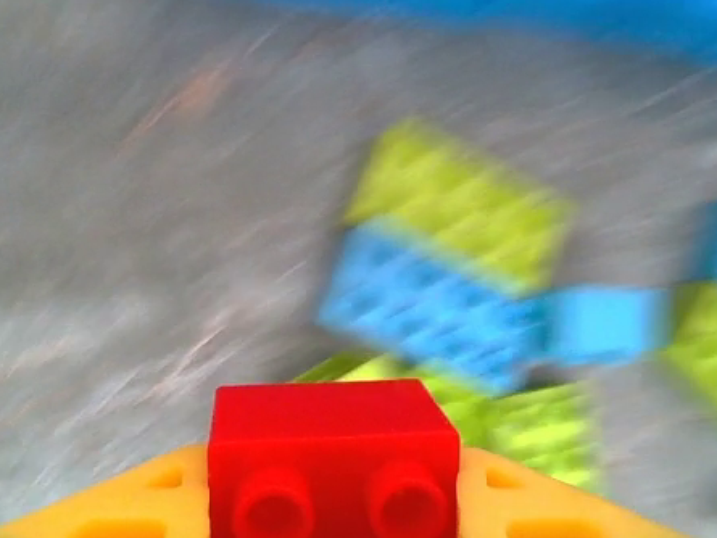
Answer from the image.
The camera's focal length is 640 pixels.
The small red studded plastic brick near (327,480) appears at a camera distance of 7.1 cm.
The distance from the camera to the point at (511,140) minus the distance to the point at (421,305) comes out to 3.5 cm.
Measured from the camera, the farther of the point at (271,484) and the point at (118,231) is the point at (118,231).
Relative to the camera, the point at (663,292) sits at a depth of 24.4 cm.
